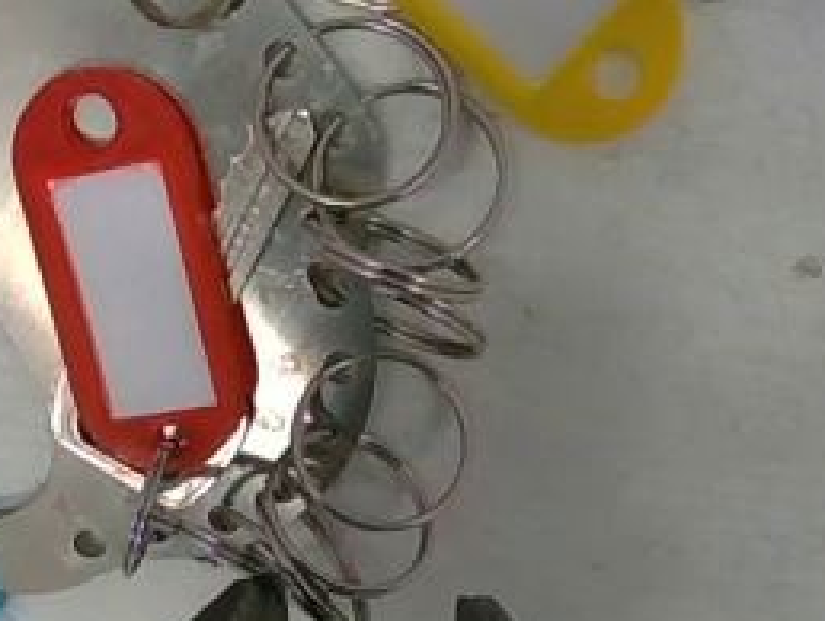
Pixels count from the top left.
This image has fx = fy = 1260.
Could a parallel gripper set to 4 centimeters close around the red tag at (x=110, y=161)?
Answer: yep
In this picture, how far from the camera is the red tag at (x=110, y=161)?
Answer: 5.9 inches
